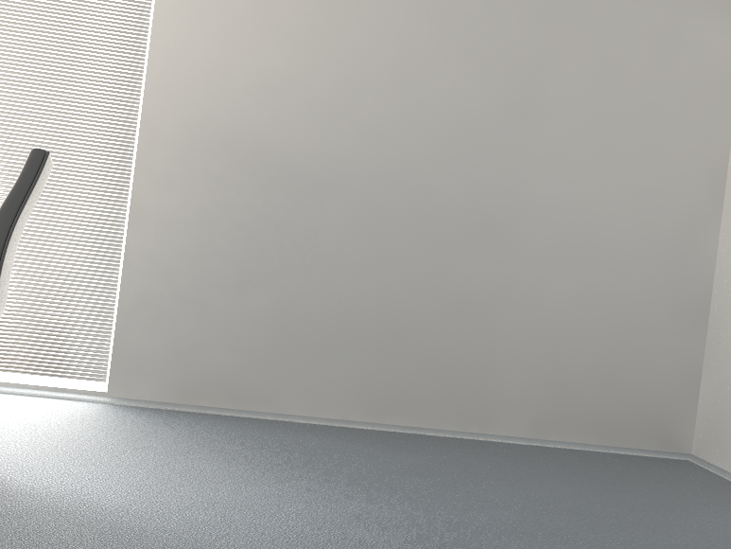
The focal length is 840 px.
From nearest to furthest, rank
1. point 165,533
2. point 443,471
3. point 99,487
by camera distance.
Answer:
point 165,533, point 99,487, point 443,471

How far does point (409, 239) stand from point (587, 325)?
3.49 ft

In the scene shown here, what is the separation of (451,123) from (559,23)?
0.79 metres

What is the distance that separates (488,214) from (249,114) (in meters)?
1.33

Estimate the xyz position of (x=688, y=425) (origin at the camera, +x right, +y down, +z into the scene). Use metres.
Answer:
(1.77, 0.82, 4.49)

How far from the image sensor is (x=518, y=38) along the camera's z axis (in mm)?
4375

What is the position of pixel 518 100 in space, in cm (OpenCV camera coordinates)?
(81, -91, 438)

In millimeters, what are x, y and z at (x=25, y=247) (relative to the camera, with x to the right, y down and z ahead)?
(-1677, -132, 4241)

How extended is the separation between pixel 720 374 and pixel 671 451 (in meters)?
0.51

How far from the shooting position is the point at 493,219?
438 cm

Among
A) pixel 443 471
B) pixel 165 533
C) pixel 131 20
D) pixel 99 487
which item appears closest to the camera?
pixel 165 533

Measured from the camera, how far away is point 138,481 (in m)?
2.88

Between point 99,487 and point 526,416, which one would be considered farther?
point 526,416

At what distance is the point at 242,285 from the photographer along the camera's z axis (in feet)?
14.0

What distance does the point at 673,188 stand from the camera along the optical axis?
4461 mm

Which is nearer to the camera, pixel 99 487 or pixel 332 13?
pixel 99 487

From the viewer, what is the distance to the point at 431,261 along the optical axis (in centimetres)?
435

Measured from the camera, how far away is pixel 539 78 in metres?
4.39

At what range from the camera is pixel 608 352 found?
4441mm

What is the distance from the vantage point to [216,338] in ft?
14.0

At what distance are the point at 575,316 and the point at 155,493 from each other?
2.50m

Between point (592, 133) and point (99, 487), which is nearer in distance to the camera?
point (99, 487)

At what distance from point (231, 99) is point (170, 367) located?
1373 mm
